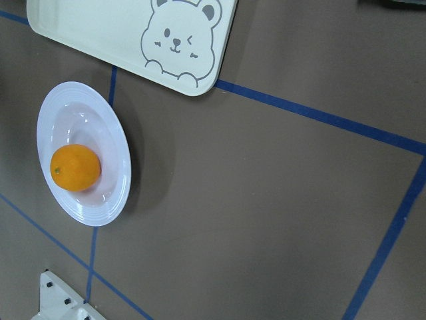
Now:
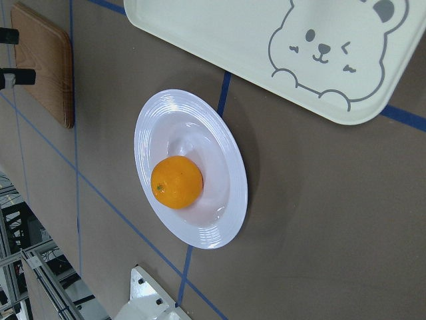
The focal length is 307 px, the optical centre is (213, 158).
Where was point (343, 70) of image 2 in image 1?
[190, 56]
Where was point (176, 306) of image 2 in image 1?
[84, 302]
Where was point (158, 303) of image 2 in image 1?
[66, 302]
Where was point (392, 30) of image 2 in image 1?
[215, 25]
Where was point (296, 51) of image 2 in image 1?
[159, 45]
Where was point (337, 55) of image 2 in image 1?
[185, 45]
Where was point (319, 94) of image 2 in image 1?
[177, 76]
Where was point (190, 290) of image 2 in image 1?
[97, 281]
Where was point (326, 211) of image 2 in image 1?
[193, 171]
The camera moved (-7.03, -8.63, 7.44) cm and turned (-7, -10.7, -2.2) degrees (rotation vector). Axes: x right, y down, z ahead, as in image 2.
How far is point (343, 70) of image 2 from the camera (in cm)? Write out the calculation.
Match in image 1: (190, 56)
Lens distortion: small
Corrected for the turn = (190, 56) rotated by (7, 10.7, 2.2) degrees = (253, 12)
Shift in x = 253 − 343 = -90 px
Pixels from centre = 253 − 213 = 40 px
Depth = (focal length × move right − pixels from centre × move ahead) ÷ shift = (307 × (-7.03) − 40 × 7.44) ÷ (-90) = (-2158.21 − 297.6) ÷ (-90) = -2455.81 ÷ (-90) = 27.3 cm
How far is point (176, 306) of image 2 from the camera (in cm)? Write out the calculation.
Match in image 1: (84, 302)
Lens distortion: small
Corrected for the turn = (84, 302) rotated by (7, 10.7, 2.2) degrees = (147, 248)
Shift in y = 248 − 306 = -58 px
Pixels from centre = 248 − 158 = 90 px
Depth = (focal length × move down − pixels from centre × move ahead) ÷ shift = (307 × (-8.63) − 90 × 7.44) ÷ (-58) = (-2649.41 − 669.6) ÷ (-58) = -3319.01 ÷ (-58) = 57.2 cm
